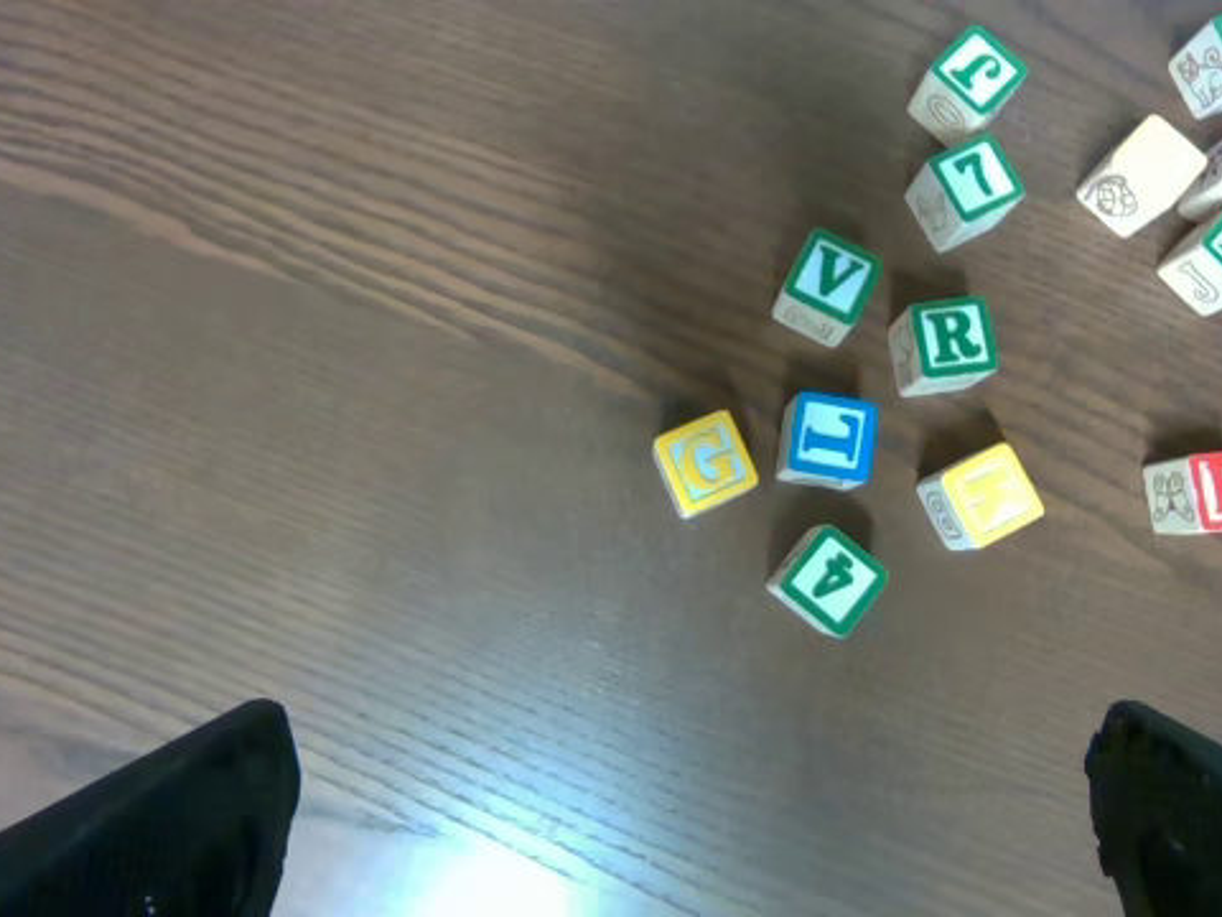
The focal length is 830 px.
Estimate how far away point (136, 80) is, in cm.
34.5
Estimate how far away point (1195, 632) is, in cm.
33.3
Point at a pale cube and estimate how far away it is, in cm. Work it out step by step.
Pixel: (1129, 192)
Edges: (1115, 150), (1170, 206)
Apparent span = √((1170 − 1115)² + (206 − 150)²) = 78 px
Physical span ≈ 3.2 cm
Distance = focal length × physical span / apparent span = 830 × 3.2 / 78 = 34.1 cm
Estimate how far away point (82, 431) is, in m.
0.324
